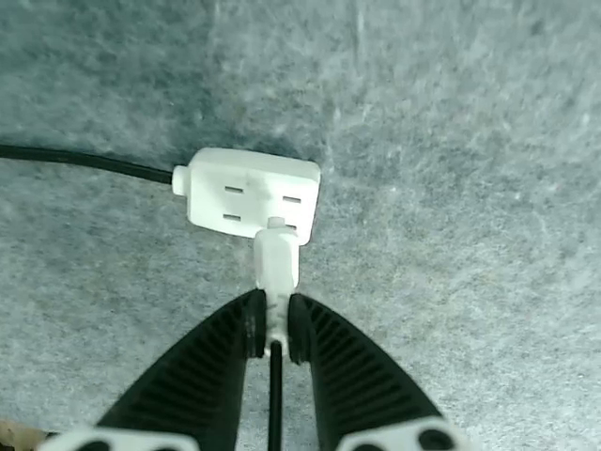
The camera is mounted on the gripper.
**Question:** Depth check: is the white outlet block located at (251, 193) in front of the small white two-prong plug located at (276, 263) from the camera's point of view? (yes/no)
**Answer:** no

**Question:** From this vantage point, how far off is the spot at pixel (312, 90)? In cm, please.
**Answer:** The depth is 15.7 cm.

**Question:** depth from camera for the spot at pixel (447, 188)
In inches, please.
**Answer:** Roughly 6.8 in from the viewpoint.

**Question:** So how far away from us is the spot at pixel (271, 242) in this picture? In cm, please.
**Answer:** It's roughly 13.4 cm from the lens.

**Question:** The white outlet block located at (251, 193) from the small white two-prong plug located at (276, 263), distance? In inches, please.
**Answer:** I get 1.5 in.

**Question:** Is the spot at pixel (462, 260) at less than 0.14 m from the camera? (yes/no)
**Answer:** no

